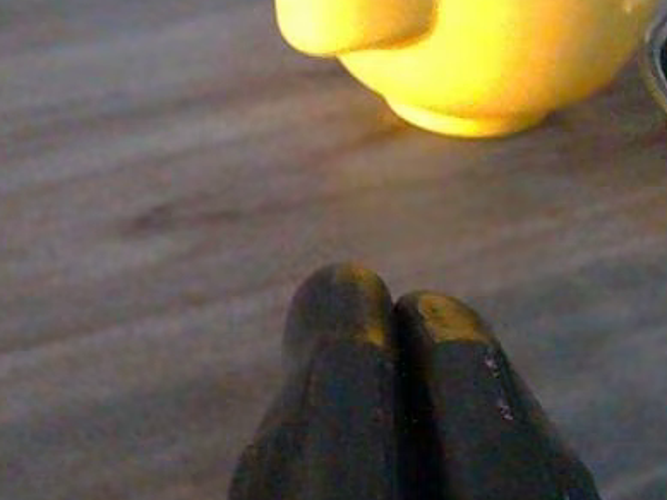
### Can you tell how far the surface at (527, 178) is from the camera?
7.4 inches.

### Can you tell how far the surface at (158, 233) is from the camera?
6.9 inches.

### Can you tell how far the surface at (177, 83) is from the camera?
9.4 inches.

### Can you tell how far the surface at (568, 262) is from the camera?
6.4 inches.

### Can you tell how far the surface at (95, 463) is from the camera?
5.0 inches.

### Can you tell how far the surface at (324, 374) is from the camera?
2.7 inches.

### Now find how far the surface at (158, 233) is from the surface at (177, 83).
3.2 inches.

